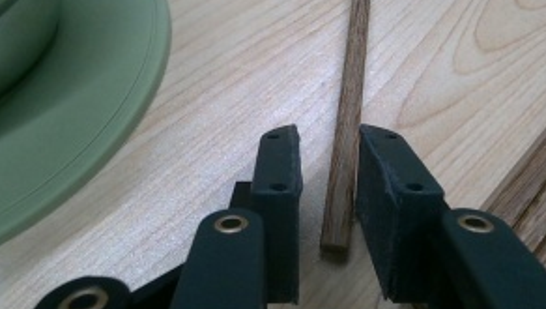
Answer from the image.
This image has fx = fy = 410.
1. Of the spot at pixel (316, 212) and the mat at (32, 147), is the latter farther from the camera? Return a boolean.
true
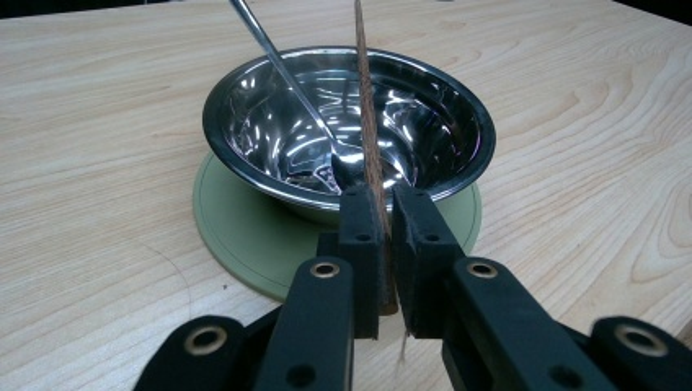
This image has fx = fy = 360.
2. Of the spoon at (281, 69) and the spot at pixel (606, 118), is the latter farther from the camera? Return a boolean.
true
